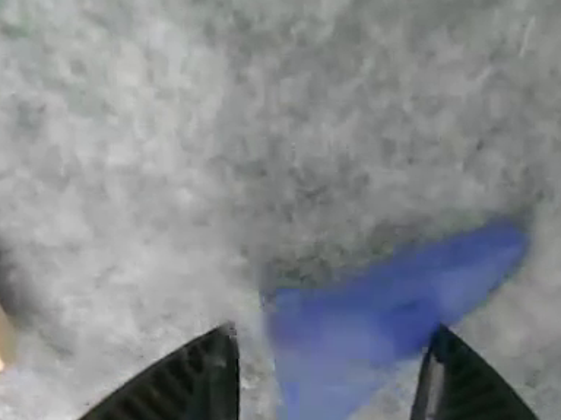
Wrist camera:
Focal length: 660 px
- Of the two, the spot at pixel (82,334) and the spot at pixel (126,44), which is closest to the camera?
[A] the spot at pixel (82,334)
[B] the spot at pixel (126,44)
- B
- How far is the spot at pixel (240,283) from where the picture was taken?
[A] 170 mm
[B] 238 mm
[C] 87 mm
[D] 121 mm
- D
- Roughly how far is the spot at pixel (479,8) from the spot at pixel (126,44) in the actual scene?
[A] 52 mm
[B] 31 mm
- A
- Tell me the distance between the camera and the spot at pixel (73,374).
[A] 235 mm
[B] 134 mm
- B
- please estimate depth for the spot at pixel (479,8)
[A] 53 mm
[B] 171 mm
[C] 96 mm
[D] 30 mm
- C
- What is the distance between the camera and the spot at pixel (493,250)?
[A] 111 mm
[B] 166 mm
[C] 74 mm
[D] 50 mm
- A
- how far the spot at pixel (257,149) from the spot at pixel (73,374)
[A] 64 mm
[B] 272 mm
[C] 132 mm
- A
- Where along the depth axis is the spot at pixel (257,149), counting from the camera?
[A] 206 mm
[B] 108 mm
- B
